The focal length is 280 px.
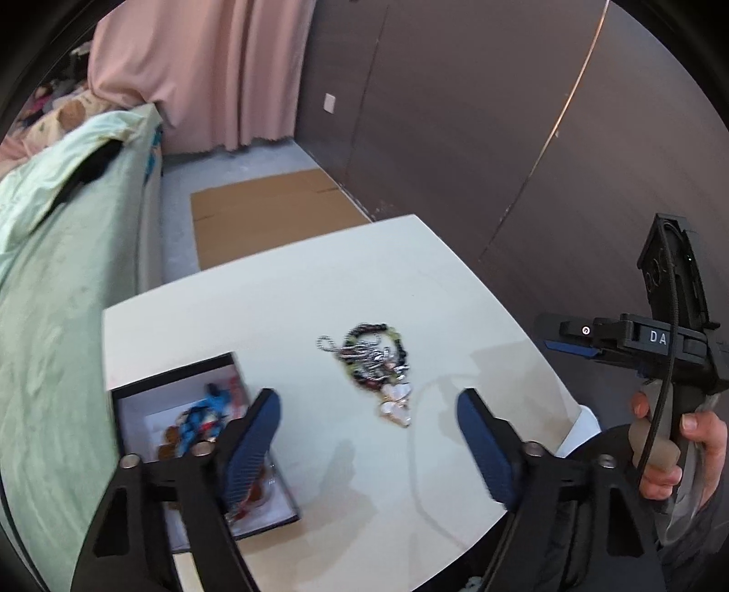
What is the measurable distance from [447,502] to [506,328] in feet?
0.695

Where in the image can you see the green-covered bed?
(50, 292)

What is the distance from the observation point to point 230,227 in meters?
0.953

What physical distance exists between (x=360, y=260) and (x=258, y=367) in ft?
0.564

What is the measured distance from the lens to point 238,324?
9.75 inches

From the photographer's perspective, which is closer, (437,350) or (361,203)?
(437,350)

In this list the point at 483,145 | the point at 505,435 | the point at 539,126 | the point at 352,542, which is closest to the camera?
the point at 505,435

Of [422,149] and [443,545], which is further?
[422,149]

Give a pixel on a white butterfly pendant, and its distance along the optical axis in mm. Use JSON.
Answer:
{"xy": [396, 393], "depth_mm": 239}

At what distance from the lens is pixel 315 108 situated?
3.792ft

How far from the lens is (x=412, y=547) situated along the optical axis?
0.532 ft

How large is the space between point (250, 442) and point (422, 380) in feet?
0.650

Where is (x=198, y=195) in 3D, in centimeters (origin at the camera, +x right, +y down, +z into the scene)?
(-77.3, -56.0, 103.7)

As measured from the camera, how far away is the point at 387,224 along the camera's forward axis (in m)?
0.377

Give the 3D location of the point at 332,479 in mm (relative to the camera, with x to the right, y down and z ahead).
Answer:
(-26, 125, 188)

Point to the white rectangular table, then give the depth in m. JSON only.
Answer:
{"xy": [292, 292], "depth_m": 0.282}

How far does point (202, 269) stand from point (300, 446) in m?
0.838

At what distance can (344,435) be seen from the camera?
0.212 meters

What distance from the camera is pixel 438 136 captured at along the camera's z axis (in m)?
0.684

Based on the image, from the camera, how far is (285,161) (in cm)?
132.5
